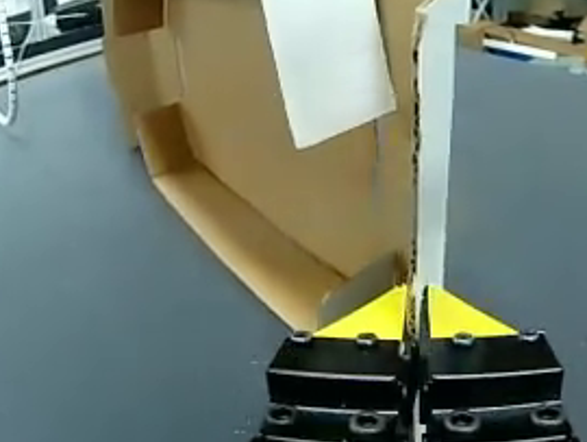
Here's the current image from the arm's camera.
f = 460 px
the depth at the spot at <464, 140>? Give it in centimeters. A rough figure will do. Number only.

31

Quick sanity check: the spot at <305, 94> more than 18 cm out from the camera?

no

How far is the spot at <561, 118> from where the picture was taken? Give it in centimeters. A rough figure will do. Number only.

33

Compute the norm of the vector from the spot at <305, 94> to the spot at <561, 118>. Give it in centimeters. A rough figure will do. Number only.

31

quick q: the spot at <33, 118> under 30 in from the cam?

yes

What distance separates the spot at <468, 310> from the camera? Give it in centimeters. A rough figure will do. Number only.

10

